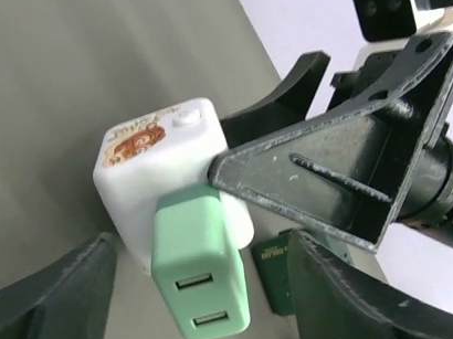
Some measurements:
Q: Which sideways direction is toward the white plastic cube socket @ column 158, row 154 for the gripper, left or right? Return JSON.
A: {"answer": "left"}
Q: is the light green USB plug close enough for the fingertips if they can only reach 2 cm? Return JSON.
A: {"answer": true}
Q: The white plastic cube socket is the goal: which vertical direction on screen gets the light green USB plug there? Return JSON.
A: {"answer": "up"}
